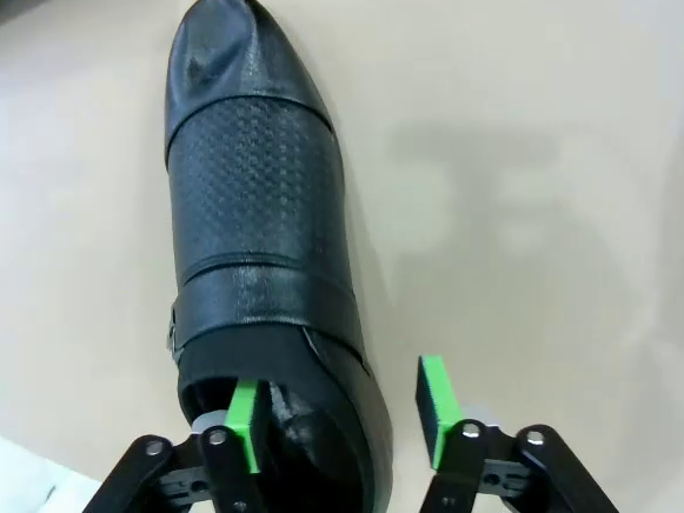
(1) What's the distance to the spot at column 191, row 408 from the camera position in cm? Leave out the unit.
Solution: 13.5
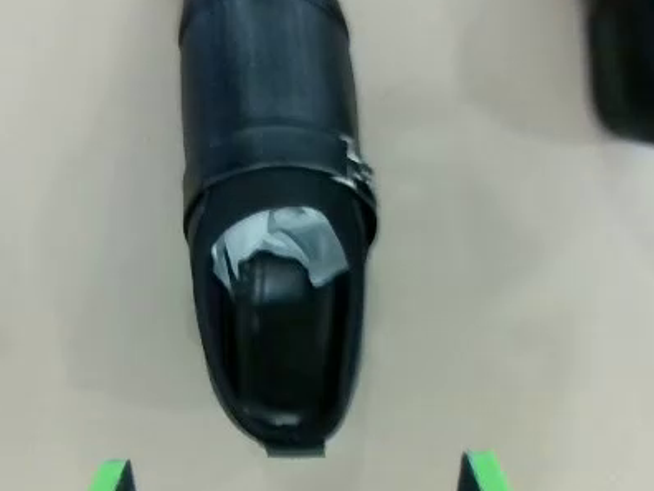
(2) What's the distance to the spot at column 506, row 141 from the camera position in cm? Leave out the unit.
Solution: 32.9
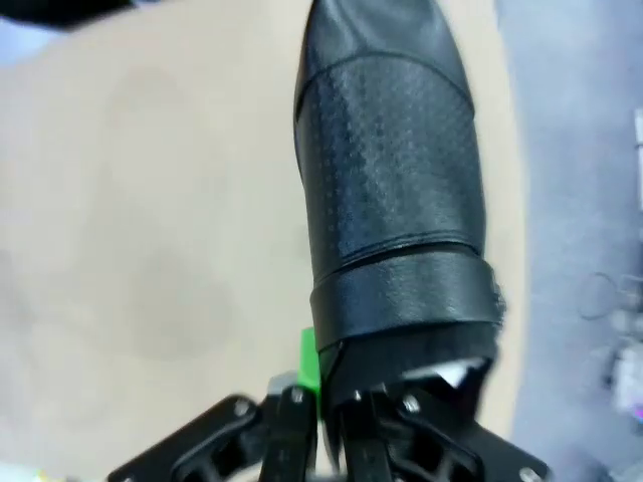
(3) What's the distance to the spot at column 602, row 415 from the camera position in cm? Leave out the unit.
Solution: 156.5
